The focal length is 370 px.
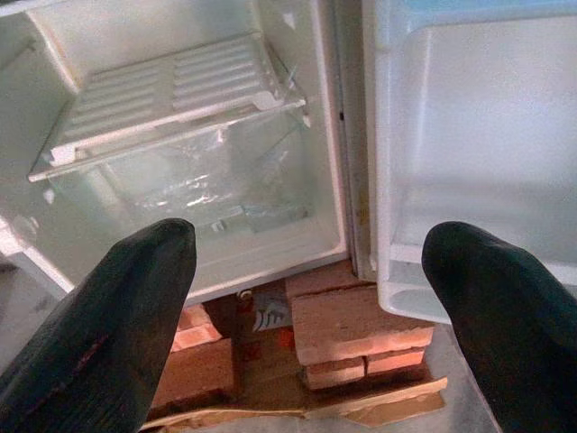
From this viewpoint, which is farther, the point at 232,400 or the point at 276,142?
the point at 232,400

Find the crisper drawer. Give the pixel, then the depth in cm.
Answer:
(216, 190), 58.5 cm

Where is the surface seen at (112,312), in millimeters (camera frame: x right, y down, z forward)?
(-30, 16, 60)

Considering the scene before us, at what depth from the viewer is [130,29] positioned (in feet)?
2.009

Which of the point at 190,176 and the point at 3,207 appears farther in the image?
the point at 190,176

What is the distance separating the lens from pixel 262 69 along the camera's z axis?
498 mm

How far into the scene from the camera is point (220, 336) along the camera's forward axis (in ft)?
2.311

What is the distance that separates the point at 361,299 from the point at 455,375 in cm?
25.9

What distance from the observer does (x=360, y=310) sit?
566 millimetres

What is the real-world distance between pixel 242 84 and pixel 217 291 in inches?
12.41

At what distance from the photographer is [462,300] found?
0.281 ft

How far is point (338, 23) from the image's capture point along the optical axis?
0.323 m

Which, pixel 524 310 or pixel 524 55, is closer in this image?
pixel 524 310

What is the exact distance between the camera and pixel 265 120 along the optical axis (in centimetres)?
50.4

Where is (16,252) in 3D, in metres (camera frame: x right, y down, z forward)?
(-0.326, 0.042, 0.432)

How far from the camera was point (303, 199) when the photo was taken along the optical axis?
62.7cm

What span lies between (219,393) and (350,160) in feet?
1.618

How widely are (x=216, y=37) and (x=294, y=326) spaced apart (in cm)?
50.1
